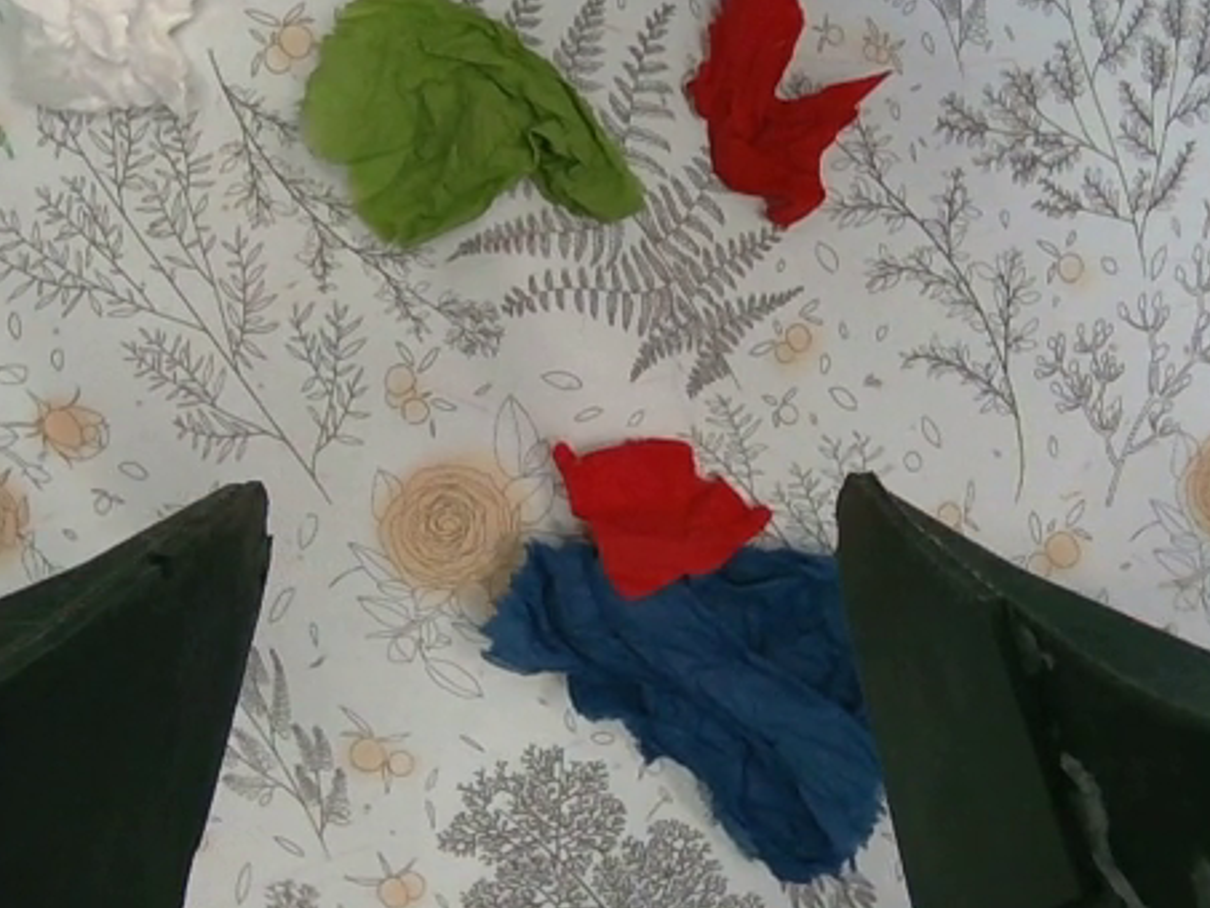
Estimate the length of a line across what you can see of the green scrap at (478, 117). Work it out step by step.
True span ≈ 6.8 cm
Endpoints: (359, 209), (548, 65)
Span in the image = sqrt((548 - 359)^2 + (209 - 65)^2) = 238 px
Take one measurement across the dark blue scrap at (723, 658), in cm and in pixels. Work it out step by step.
True span ≈ 7.9 cm
Endpoints: (650, 756), (803, 554)
Span in the image = sqrt((803 - 650)^2 + (756 - 554)^2) = 253 px
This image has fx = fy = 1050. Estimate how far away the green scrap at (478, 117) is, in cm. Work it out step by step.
Distance from the camera = focal length * true span / span in the image = 1050 * 6.8 / 238 = 30.0 cm
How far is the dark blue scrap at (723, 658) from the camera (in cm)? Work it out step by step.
Distance from the camera = focal length * true span / span in the image = 1050 * 7.9 / 253 = 32.8 cm
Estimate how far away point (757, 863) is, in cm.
34.8
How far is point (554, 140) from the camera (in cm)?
29.4
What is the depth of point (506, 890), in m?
0.340
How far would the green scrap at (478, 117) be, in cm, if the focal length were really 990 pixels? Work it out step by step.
Distance from the camera = focal length * true span / span in the image = 990 * 6.8 / 238 = 28.3 cm
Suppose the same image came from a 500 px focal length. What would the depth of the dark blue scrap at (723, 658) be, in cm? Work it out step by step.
Distance from the camera = focal length * true span / span in the image = 500 * 7.9 / 253 = 15.6 cm
